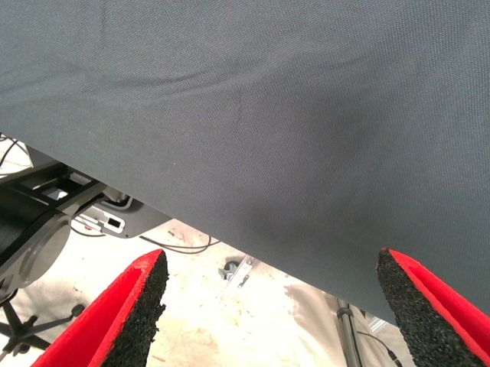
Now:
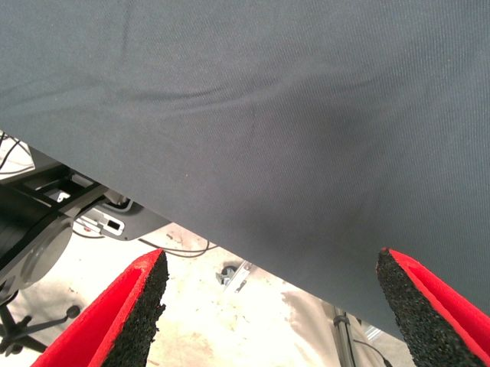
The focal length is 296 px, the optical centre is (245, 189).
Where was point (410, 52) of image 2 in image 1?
[400, 25]
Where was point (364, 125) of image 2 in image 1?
[355, 105]
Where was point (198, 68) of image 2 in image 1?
[180, 51]
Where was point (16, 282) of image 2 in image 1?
[15, 281]
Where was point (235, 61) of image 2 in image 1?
[218, 42]
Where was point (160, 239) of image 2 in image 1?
[161, 236]
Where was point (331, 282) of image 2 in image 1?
[326, 270]
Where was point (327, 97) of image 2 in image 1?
[315, 77]
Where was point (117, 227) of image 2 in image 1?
[118, 225]
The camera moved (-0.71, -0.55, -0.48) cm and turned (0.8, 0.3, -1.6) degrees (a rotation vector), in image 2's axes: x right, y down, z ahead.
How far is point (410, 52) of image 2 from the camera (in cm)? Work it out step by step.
Match in image 1: (400, 25)
Lens distortion: small
With the camera's turn undone = (400, 25) rotated by (-0.8, -0.3, 1.6) degrees = (401, 35)
Shift in y = 35 - 52 = -17 px
Pixels from centre = 35 - 189 = -154 px
Depth = (focal length · move down - pixels from centre · move ahead) / shift = (296 · (-0.55) - (-154) · (-0.48)) / (-17) = (-162.8 - 73.92) / (-17) = -236.72 / (-17) = 13.9 cm
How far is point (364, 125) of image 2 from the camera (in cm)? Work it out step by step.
Match in image 1: (355, 105)
Lens distortion: small
With the camera's turn undone = (355, 105) rotated by (-0.8, -0.3, 1.6) degrees = (355, 113)
Shift in y = 113 - 125 = -12 px
Pixels from centre = 113 - 189 = -76 px
Depth = (focal length · move down - pixels from centre · move ahead) / shift = (296 · (-0.55) - (-76) · (-0.48)) / (-12) = (-162.8 - 36.48) / (-12) = -199.28 / (-12) = 16.6 cm
